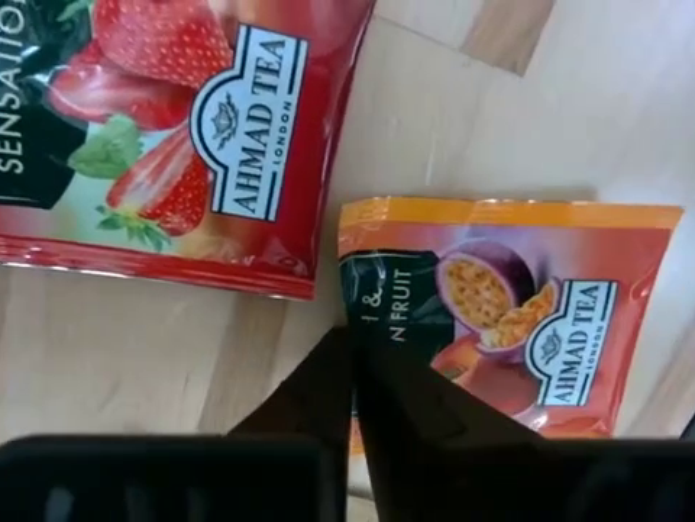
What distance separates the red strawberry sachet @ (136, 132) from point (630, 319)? Roughly 8.7 cm.
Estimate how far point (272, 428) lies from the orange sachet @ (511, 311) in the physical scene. Roughly 4.6 cm.
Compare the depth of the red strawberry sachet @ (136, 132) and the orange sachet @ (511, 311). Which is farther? The orange sachet.
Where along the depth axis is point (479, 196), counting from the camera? Roughly 7.4 cm.
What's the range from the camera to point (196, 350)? Roughly 7.2 cm.
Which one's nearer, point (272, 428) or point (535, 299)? Point (272, 428).
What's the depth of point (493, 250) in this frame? Roughly 7.8 cm.
